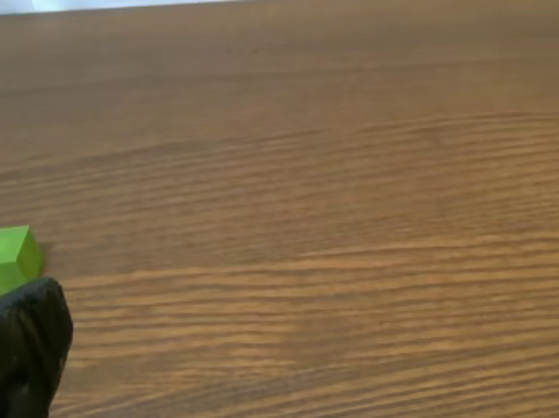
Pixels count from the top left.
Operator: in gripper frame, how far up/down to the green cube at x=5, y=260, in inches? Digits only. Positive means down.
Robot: 4.5
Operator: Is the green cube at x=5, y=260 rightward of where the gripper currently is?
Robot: no
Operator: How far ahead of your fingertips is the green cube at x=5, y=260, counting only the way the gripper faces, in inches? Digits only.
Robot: 5.8
